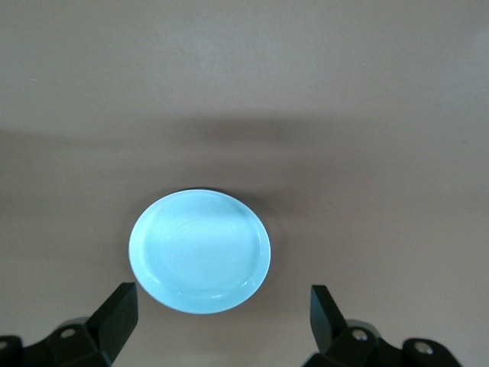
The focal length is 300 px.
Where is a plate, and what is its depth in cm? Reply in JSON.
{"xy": [199, 245], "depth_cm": 40.2}
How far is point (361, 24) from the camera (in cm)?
32.5
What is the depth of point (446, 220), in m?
0.402
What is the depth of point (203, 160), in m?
0.369
